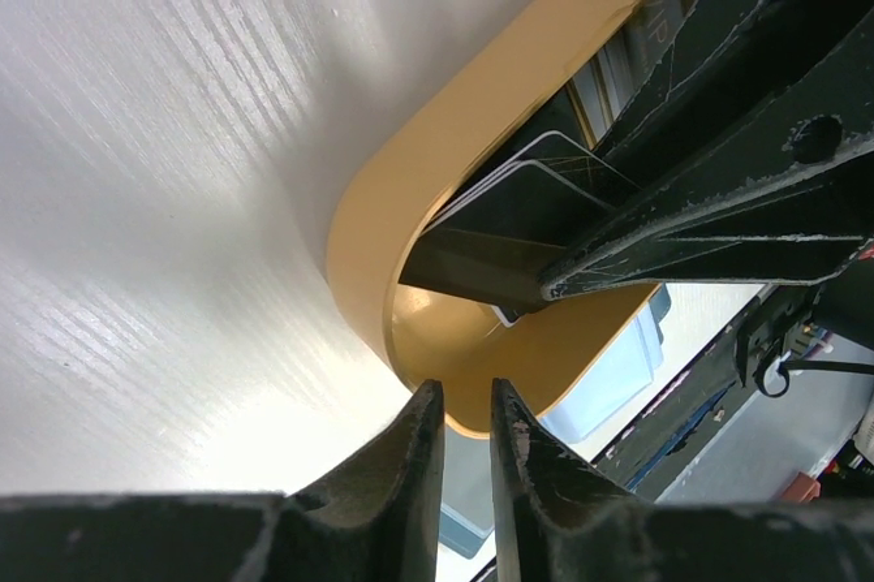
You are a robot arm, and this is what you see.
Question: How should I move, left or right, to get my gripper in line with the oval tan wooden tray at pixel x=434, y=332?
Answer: left

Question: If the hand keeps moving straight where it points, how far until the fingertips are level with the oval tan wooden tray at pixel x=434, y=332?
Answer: 4.2 cm

